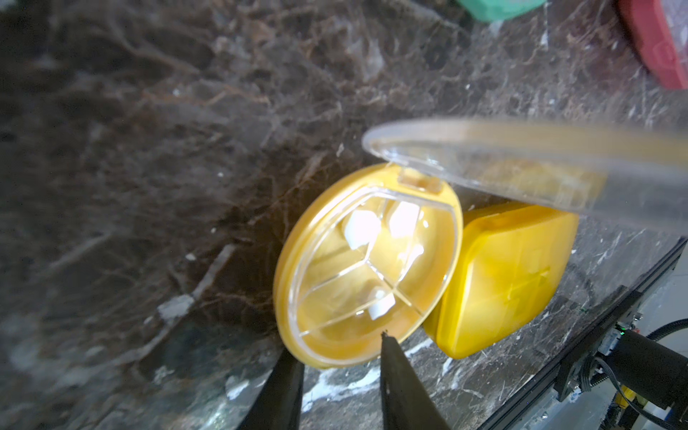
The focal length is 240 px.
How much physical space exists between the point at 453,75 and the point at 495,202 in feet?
0.232

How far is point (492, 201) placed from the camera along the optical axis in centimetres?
13.0

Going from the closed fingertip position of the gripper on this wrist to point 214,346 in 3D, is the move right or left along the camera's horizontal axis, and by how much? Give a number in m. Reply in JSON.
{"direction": "left", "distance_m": 0.043}

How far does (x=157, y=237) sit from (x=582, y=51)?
0.208 m

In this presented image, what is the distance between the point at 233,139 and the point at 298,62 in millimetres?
27

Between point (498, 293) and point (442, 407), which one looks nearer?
point (498, 293)

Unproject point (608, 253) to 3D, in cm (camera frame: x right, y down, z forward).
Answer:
(27.9, 3.7, 25.0)

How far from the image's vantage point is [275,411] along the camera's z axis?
6.2 cm

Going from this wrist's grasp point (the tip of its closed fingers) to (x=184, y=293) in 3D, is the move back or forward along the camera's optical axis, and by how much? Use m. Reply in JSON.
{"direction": "back", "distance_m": 0.023}

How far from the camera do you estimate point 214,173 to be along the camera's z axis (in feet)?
0.220

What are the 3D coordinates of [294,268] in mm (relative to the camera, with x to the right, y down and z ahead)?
(-13, 14, 69)

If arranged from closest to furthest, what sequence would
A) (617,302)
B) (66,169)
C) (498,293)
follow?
(66,169) → (498,293) → (617,302)

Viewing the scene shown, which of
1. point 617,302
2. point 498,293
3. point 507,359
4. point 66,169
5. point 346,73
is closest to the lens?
point 66,169

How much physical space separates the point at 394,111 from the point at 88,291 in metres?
0.103

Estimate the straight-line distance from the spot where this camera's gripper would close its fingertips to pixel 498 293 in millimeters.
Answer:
82

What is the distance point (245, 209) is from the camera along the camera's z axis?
74mm

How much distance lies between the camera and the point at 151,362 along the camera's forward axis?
0.243 ft

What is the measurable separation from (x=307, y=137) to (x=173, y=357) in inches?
3.07

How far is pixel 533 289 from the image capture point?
0.132 meters

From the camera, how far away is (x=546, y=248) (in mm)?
125

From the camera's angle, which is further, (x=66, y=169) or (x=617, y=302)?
(x=617, y=302)

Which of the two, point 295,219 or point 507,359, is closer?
point 295,219

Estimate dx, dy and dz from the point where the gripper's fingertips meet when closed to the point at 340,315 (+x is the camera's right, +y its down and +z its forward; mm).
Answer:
(0, -15, -4)

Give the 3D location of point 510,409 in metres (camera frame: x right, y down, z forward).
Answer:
(0.178, 0.190, 0.252)

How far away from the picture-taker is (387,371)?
8.0cm

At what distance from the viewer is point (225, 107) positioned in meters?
0.064

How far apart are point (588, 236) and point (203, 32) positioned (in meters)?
0.298
